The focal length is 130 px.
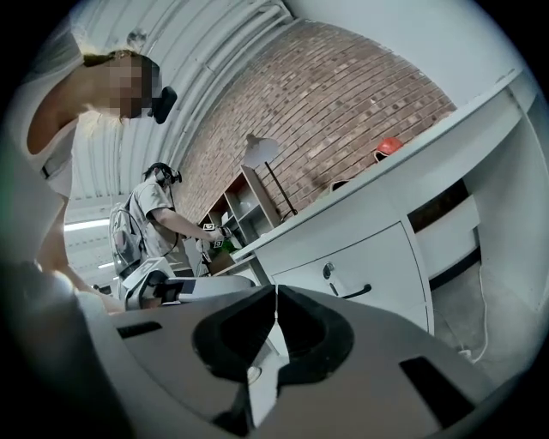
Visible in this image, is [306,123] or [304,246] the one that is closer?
[304,246]

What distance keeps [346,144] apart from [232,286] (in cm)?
83.8

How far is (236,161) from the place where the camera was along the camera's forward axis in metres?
1.06

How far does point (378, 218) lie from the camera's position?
0.18 meters

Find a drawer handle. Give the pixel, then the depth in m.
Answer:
(362,291), 0.195 m

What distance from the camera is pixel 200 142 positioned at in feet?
4.42

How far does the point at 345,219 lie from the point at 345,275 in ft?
0.36

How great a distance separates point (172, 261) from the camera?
1.914ft

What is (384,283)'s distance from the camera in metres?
0.18

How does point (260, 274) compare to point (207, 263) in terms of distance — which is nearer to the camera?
point (260, 274)

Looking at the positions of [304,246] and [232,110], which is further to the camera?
[232,110]

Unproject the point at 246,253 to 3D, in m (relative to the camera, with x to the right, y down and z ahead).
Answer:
(-0.064, 0.066, 0.269)

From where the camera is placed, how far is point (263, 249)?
0.32 metres

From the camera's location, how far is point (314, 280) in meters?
0.26

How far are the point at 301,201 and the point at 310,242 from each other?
595 millimetres

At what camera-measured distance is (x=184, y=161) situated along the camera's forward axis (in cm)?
162.4

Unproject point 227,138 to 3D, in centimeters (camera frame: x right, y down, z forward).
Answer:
(-47.2, -81.7, 108.5)

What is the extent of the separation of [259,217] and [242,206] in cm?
18.5
